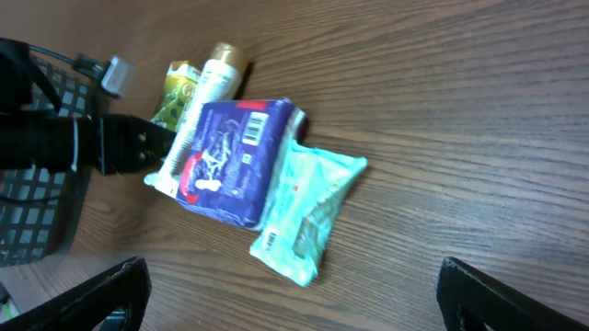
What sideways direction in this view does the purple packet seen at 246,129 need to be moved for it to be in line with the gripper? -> right
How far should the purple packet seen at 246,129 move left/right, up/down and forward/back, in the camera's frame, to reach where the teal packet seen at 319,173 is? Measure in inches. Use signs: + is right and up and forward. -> 2.8, -1.7, -0.6
